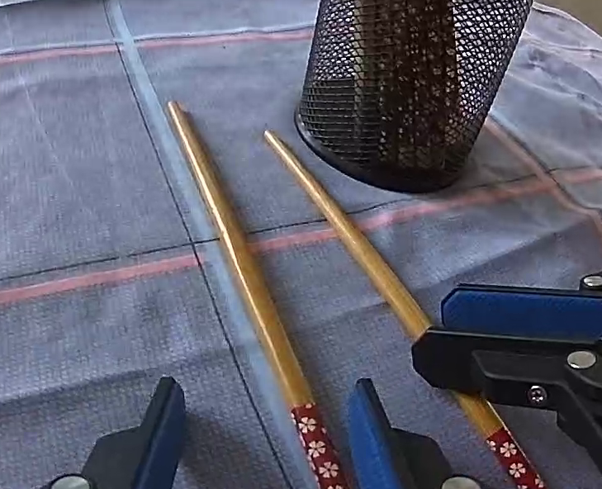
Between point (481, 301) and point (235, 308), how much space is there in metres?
0.07

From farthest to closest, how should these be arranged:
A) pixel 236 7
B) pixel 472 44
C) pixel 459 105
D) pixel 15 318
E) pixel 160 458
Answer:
pixel 236 7, pixel 459 105, pixel 472 44, pixel 15 318, pixel 160 458

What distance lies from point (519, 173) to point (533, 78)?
0.417 ft

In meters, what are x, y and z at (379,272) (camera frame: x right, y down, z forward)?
(0.026, 0.009, 0.164)

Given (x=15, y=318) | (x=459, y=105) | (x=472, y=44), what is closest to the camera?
(x=15, y=318)

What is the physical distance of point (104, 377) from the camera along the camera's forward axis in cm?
12.4

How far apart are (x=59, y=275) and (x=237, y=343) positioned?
0.193 feet

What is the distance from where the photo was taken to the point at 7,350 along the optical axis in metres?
0.12

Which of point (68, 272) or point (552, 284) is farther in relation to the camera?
point (552, 284)

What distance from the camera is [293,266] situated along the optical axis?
163mm

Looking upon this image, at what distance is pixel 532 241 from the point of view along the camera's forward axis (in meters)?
0.19

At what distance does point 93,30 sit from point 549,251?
255 mm

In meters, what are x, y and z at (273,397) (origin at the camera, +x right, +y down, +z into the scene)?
(-0.007, 0.041, 0.131)

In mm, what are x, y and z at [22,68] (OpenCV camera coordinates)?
(-135, -89, 214)

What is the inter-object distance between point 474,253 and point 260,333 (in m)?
0.09

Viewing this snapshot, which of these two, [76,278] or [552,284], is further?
[552,284]

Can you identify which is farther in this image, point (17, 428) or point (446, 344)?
point (446, 344)

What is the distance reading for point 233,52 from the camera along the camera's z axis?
255 mm

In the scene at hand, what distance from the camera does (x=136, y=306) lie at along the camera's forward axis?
14.2 centimetres

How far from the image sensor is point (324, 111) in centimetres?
19.9

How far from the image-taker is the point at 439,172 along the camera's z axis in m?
0.20

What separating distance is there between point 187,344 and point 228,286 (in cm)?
2.4

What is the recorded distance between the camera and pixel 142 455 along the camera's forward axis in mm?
84
